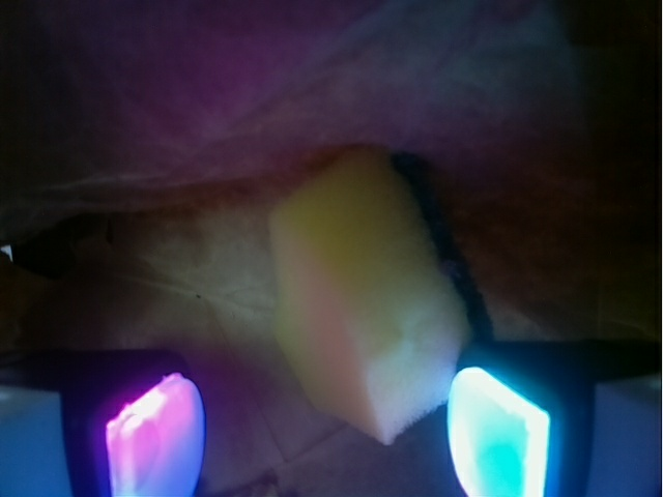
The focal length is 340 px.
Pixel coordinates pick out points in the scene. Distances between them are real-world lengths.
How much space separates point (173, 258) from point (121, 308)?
21mm

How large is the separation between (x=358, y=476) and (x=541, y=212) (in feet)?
0.27

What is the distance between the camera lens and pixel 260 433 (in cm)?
8.9

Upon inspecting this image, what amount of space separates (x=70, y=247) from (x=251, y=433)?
0.07 meters

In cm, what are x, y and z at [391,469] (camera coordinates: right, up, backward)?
(2.0, -5.7, -8.7)

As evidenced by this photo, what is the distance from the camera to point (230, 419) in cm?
9.0

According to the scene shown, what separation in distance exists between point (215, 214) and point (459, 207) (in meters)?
0.07

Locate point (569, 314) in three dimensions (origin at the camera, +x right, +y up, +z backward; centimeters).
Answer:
(6.7, -1.6, -8.6)

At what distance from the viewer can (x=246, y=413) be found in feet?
0.30

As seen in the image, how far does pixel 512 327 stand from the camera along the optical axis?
0.09 meters

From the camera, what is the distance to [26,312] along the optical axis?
0.10 meters

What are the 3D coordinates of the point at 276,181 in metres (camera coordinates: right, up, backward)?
(-0.011, 0.020, -0.093)

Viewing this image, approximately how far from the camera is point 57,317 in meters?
0.10

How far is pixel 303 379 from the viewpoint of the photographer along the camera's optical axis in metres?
0.09

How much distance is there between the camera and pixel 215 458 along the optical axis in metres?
0.09

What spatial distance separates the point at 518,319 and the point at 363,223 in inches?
2.00

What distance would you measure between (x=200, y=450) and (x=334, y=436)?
35mm

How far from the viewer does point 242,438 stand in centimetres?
8.9
